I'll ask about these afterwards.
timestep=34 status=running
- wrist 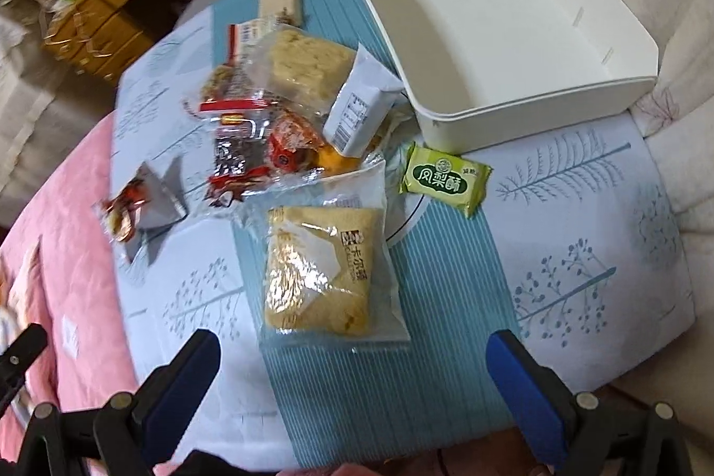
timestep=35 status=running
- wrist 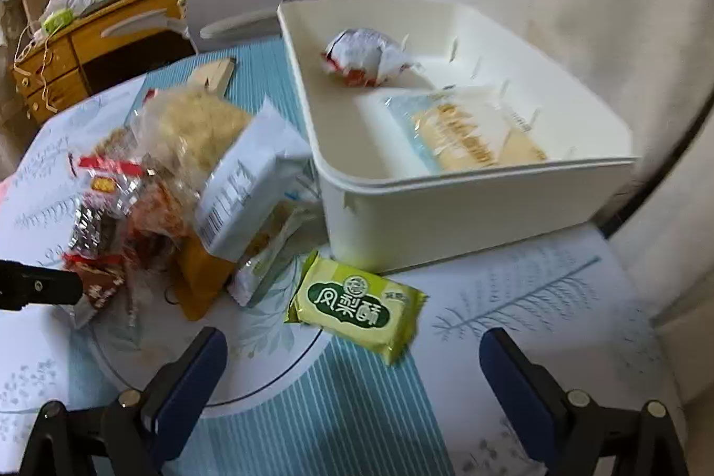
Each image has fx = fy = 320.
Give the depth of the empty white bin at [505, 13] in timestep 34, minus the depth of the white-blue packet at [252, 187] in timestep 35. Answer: 13 cm
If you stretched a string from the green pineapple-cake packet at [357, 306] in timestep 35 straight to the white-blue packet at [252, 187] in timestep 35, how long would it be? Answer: Approximately 8 cm
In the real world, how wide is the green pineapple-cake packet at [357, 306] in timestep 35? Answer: Approximately 4 cm
